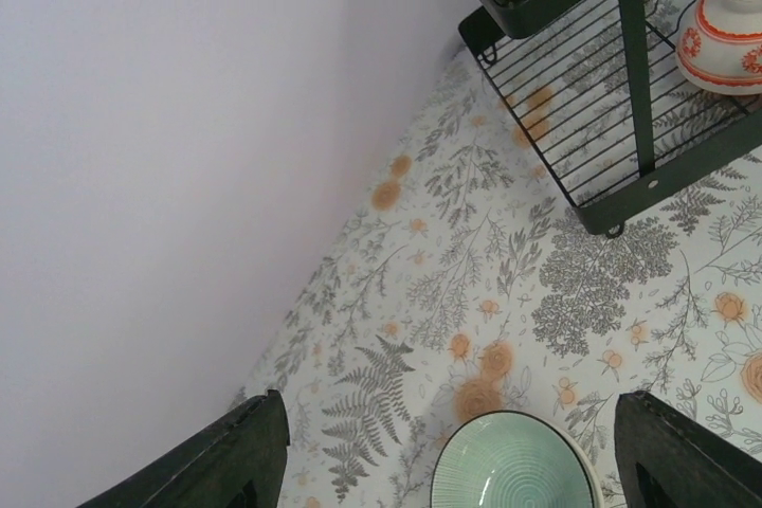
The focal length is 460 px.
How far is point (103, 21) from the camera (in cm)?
32.1
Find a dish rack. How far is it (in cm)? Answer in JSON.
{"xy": [673, 126], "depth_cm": 41.0}
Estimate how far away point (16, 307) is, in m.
0.35
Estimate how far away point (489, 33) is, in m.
0.51
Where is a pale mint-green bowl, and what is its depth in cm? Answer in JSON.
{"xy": [511, 460], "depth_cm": 33.2}
